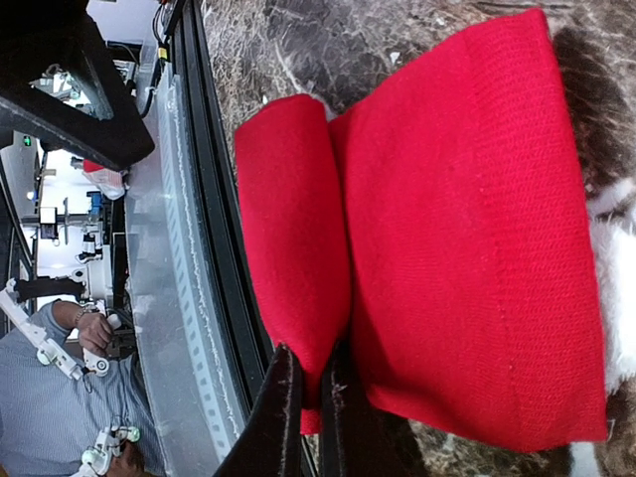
Input: Is the spot at pixel column 164, row 26 or is the spot at pixel column 299, row 388 the farther one from the camera?
Output: the spot at pixel column 164, row 26
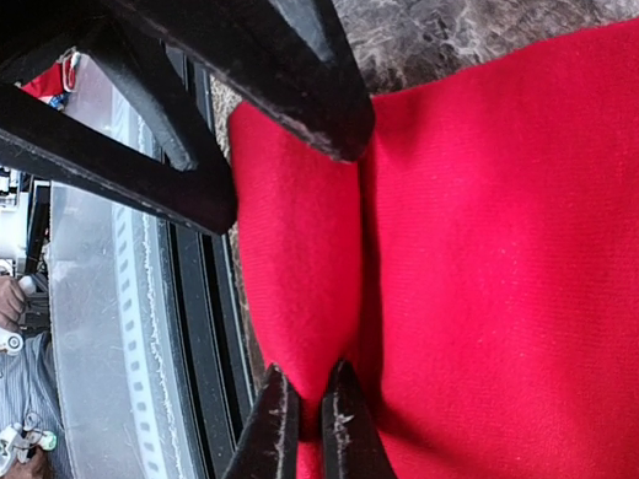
Input: Is the spot at pixel column 488, row 262 or is the spot at pixel column 175, row 421 the farther one from the camera?
Output: the spot at pixel column 175, row 421
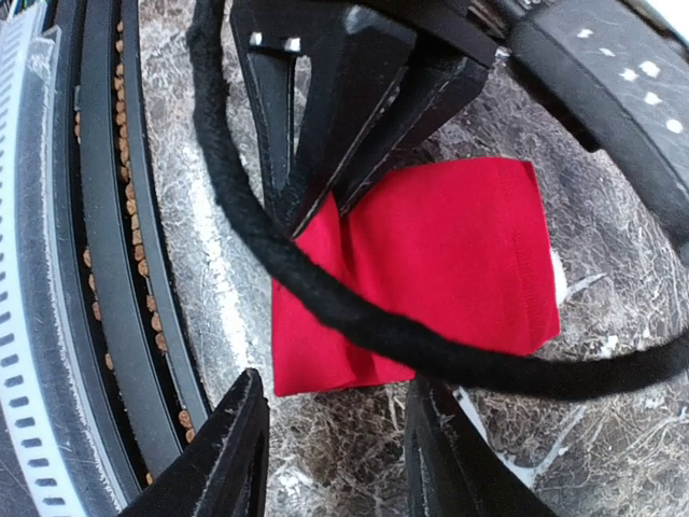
Input: Is the spot at pixel column 27, row 194 or is the spot at pixel column 364, row 169 the farther one from the camera?
Output: the spot at pixel column 27, row 194
